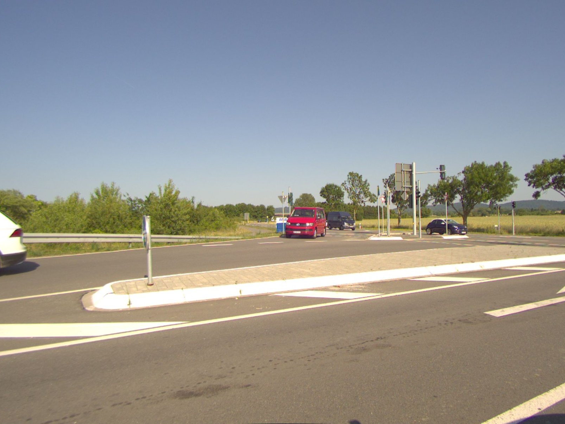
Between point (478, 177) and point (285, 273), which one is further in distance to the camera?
point (478, 177)

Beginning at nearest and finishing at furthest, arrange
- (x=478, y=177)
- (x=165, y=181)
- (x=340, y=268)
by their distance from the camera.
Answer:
(x=340, y=268) → (x=165, y=181) → (x=478, y=177)

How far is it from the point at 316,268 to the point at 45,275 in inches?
237

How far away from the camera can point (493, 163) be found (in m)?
48.3

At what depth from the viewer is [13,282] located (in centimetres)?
706

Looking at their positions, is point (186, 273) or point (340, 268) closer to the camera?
point (186, 273)

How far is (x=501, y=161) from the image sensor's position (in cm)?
4864

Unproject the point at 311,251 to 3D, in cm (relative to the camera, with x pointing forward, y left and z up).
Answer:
(1256, -106, -138)

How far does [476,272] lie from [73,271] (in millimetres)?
9527

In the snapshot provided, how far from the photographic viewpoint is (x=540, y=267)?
919cm

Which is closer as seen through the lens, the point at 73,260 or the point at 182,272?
the point at 182,272

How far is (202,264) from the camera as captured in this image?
9.39 meters

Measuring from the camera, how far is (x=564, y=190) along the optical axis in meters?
38.9

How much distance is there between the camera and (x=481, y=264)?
9.56m

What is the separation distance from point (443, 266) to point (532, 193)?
4033 cm

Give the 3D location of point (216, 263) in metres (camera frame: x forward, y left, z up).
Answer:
(9.56, 1.80, -1.34)

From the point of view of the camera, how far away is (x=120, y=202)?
32407mm

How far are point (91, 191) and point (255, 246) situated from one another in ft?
95.5

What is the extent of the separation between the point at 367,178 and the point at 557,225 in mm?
41817

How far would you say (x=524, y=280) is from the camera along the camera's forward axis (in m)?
7.50

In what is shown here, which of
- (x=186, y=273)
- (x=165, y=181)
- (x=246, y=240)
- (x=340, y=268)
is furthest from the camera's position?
(x=165, y=181)

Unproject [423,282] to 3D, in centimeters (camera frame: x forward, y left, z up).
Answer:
(716, -293, -142)

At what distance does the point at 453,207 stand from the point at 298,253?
156ft
